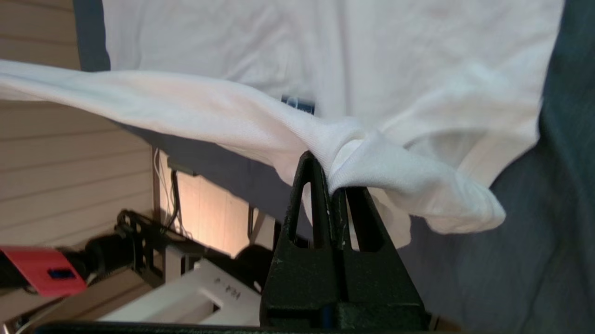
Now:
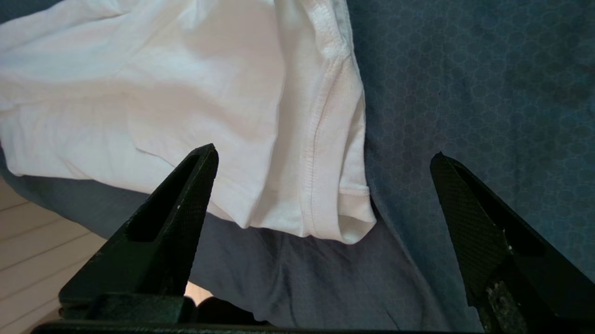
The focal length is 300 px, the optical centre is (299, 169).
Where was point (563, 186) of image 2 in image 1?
out of view
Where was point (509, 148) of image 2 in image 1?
out of view
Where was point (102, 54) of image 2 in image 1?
out of view
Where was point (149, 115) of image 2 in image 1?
[285, 23]
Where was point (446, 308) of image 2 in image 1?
[578, 249]
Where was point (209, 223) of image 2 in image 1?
hidden
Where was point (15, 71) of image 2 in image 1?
out of view
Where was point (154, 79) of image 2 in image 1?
out of view
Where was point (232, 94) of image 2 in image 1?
out of view
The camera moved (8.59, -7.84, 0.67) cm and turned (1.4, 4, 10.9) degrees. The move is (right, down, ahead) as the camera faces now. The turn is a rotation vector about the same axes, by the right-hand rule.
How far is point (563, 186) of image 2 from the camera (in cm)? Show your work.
In image 1: out of view, so can't triangulate
Estimated depth ≈ 15.9 cm
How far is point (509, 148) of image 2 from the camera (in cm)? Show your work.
In image 1: out of view, so can't triangulate
Estimated depth ≈ 17.6 cm
